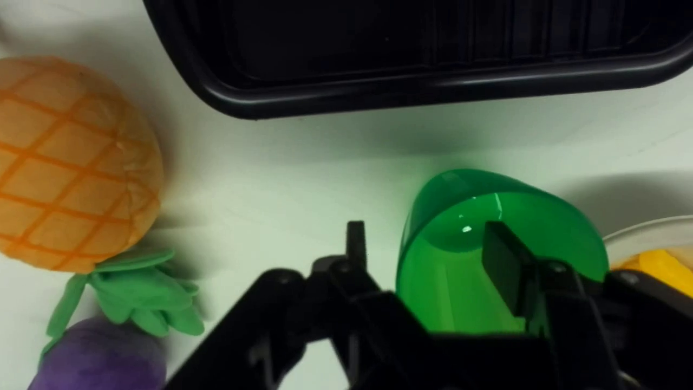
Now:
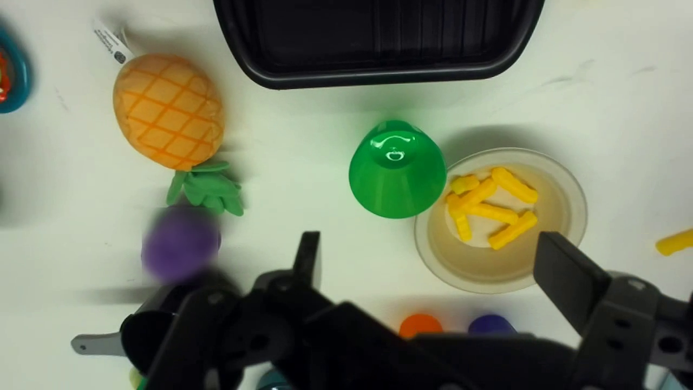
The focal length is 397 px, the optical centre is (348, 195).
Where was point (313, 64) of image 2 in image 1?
[318, 75]
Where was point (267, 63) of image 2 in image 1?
[236, 75]
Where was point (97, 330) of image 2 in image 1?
out of view
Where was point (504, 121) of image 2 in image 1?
[661, 165]
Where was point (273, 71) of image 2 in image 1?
[244, 87]
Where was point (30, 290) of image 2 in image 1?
out of view
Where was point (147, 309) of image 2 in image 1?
out of view
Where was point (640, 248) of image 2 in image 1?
out of view
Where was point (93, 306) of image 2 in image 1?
out of view
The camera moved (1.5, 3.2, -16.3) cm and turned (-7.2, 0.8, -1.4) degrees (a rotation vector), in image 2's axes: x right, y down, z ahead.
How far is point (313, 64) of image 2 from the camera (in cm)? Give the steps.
Same point in image 1: (318, 75)
Lens distortion: small
Without the rotation = (318, 75) rotated by (7.2, -0.8, 1.4) degrees = (315, 17)
Disparity in y = 17 - 64 = -47 px
Pixels from centre = 17 - 195 = -178 px
Depth = (focal length · move down - pixels from centre · move ahead) / disparity = (397 · 3.2 - (-178) · (-16.3)) / (-47) = (1270.4 - 2901.4) / (-47) = -1631 / (-47) = 34.7 cm
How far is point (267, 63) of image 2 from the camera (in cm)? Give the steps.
Same point in image 1: (236, 75)
Lens distortion: small
Without the rotation = (236, 75) rotated by (7.2, -0.8, 1.4) degrees = (228, 14)
Disparity in y = 14 - 63 = -49 px
Pixels from centre = 14 - 195 = -181 px
Depth = (focal length · move down - pixels from centre · move ahead) / disparity = (397 · 3.2 - (-181) · (-16.3)) / (-49) = (1270.4 - 2950.3) / (-49) = -1679.9 / (-49) = 34.3 cm
